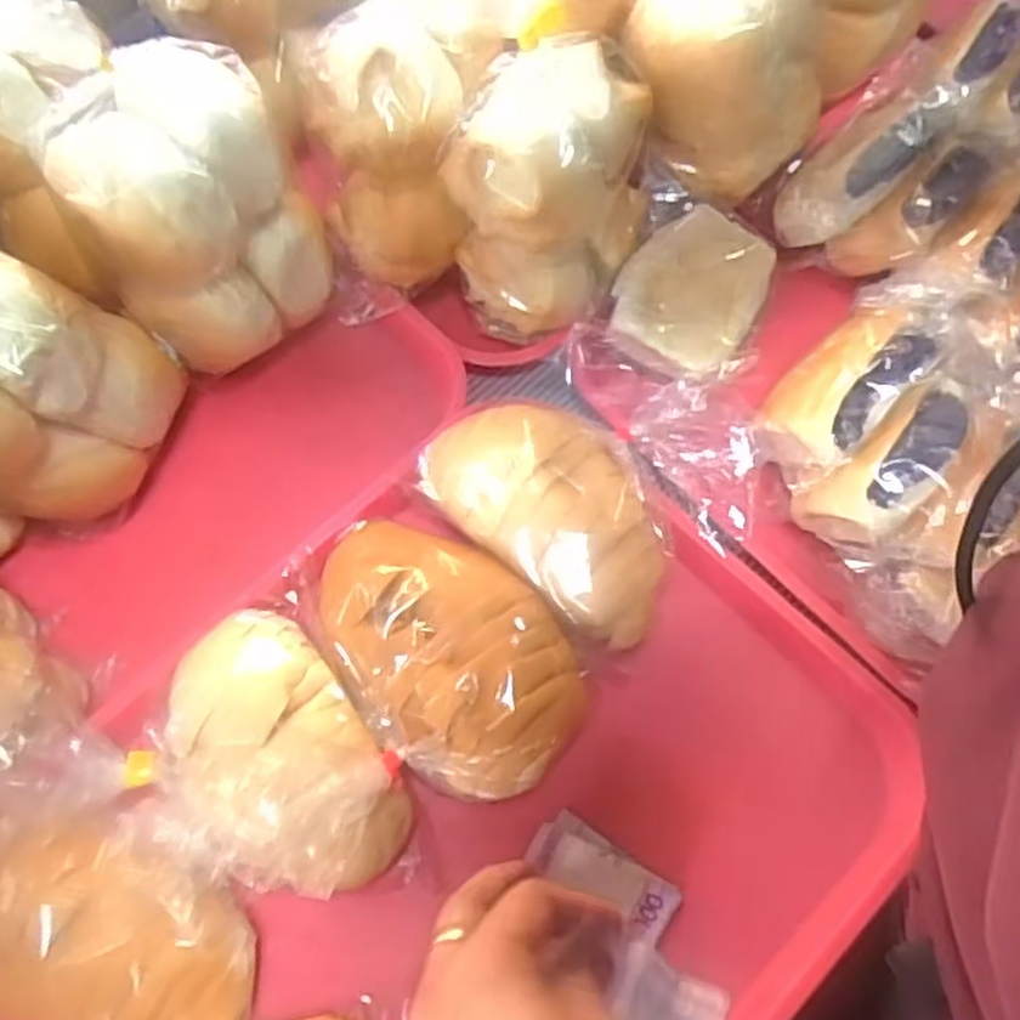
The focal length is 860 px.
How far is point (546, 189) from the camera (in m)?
0.43
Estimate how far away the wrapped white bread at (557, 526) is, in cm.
42.0
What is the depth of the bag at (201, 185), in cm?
45.0
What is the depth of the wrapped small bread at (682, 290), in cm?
48.5
